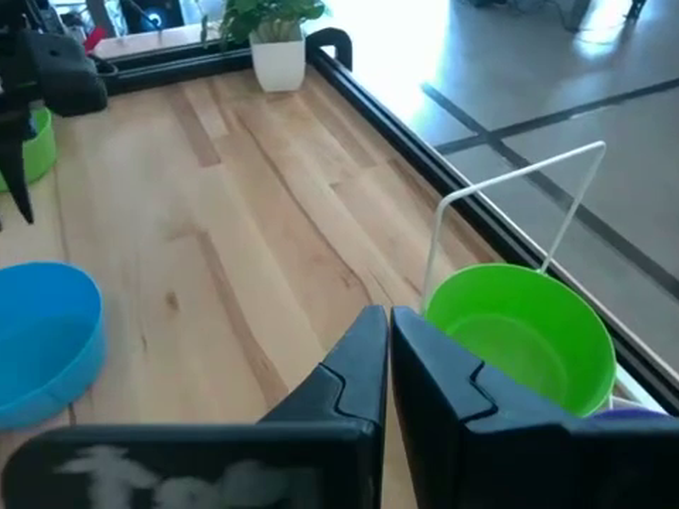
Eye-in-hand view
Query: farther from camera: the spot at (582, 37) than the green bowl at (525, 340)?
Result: yep
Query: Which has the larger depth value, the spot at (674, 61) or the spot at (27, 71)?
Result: the spot at (674, 61)
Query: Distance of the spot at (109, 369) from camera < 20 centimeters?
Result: nope
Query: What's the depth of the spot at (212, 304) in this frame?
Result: roughly 37.6 centimeters
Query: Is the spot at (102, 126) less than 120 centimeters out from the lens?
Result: yep
